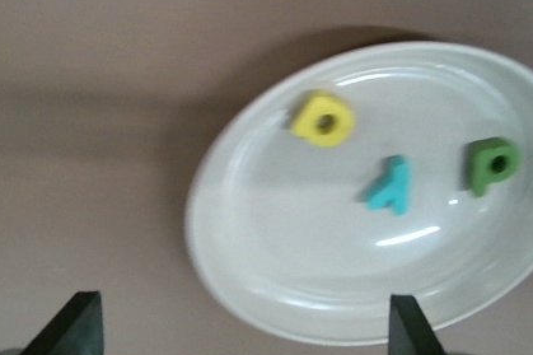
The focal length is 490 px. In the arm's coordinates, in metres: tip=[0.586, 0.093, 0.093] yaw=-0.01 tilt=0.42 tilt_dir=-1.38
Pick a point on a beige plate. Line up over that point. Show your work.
Beige plate: pixel (293, 251)
Going straight down, the gripper lands at: (241, 162)
Gap right in the picture ~ 0.026 m
Gap up in the picture ~ -0.068 m
Picture right, in the arm's axes = (cos(yaw), sin(yaw)) = (cos(-0.01), sin(-0.01)) = (1.000, -0.010)
Picture up, in the arm's axes = (-sin(yaw), cos(yaw)) = (0.010, 1.000)
Move = gap right * picture right + gap up * picture up = 0.026 * (1.000, -0.010) + (-0.068) * (0.010, 1.000) = (0.025, -0.068) m
Target = tip + move = (0.586, 0.093) + (0.025, -0.068) = (0.611, 0.025) m
Length of the move = sqrt(0.025**2 + (-0.068)**2) = 0.072 m
Already lined up (within 0.02 m)? 0.072 >= 0.02, so no
